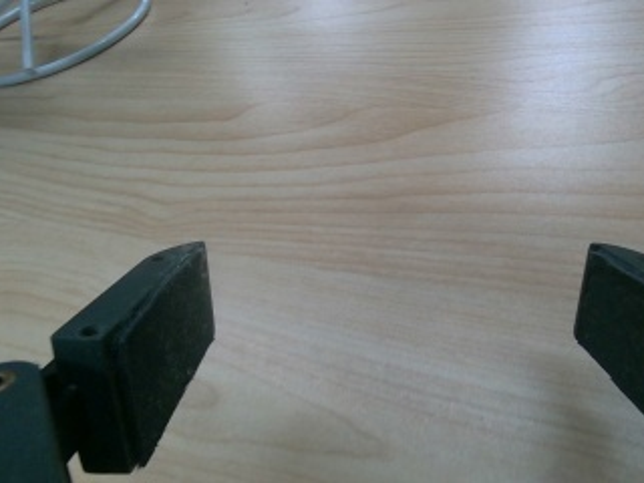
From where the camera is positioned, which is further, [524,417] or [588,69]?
[588,69]

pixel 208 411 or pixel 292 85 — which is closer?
pixel 208 411

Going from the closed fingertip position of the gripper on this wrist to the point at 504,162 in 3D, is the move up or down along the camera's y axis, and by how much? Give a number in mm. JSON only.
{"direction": "up", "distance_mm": 36}

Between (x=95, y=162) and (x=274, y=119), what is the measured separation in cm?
8.7

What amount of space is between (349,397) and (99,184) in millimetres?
151

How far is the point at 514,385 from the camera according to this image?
4.36 inches

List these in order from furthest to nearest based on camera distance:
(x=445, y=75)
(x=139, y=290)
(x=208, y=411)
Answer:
(x=445, y=75) > (x=208, y=411) > (x=139, y=290)

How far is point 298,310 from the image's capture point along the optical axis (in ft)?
0.46

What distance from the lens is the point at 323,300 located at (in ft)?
0.46

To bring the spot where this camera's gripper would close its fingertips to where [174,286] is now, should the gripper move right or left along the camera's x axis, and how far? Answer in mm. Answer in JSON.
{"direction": "left", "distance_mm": 45}

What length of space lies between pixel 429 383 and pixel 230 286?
7.3 cm

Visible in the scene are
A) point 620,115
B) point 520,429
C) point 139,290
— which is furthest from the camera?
point 620,115

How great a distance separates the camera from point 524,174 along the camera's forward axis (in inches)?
5.93

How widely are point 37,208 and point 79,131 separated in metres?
0.05

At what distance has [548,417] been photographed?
10.4 centimetres

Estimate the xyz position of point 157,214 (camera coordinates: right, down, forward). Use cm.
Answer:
(-6.5, -1.1, 18.1)

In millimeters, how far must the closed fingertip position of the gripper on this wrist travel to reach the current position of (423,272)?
29

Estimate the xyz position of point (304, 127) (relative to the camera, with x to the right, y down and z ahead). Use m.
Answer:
(-0.007, -0.050, 0.194)

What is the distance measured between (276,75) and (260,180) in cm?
7.6

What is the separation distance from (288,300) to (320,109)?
0.10 meters

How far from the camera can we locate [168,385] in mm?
78

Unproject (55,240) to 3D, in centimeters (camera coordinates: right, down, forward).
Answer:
(-10.7, 0.0, 18.6)

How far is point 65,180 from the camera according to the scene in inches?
8.29

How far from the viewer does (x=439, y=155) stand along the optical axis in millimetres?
165

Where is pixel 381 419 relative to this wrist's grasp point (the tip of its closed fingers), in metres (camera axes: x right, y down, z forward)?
(-0.003, 0.040, 0.003)

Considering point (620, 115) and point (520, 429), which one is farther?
point (620, 115)

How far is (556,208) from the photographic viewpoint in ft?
0.46
